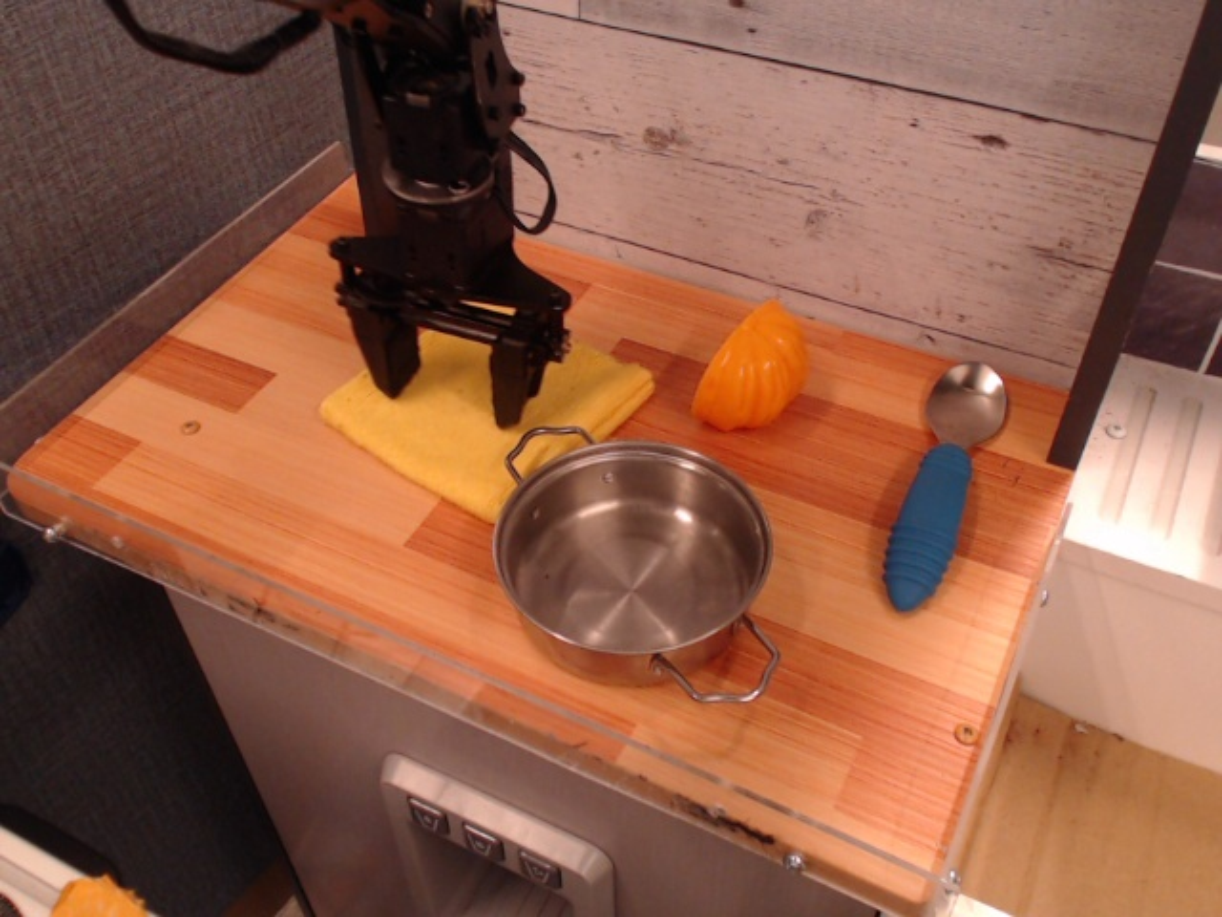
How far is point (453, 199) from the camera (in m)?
0.417
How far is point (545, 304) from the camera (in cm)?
44.5
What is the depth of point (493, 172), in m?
0.442
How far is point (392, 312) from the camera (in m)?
0.481
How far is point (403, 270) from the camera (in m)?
0.457
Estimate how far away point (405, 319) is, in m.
0.481
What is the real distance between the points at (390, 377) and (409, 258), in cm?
6.7
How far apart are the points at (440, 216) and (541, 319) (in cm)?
5.9
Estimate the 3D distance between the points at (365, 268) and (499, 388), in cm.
7.5
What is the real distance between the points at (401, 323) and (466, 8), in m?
0.157
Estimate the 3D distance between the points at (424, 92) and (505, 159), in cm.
5.6
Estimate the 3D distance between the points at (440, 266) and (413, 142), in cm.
5.1
